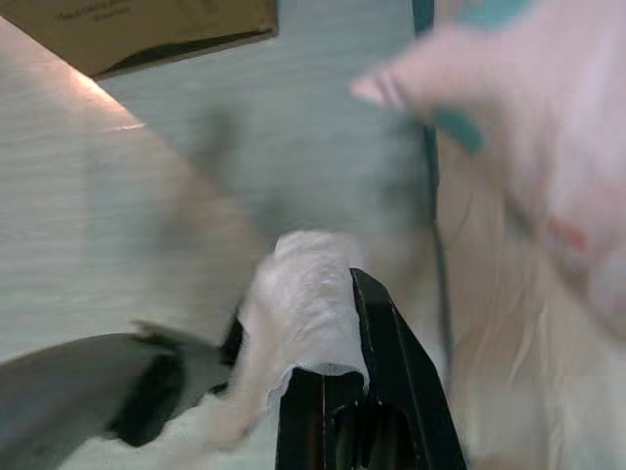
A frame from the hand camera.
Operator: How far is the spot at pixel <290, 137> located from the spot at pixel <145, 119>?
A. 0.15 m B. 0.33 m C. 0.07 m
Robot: B
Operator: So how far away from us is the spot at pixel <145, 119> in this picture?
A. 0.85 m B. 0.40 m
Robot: A
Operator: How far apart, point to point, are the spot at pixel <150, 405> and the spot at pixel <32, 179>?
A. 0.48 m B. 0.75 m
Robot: B
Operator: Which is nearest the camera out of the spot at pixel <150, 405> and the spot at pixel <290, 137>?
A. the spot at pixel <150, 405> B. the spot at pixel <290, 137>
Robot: A
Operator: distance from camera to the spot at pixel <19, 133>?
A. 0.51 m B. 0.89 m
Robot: B
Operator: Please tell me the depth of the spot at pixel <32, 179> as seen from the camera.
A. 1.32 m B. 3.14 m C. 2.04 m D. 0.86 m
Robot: D
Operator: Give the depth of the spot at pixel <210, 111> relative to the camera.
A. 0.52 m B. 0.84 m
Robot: B
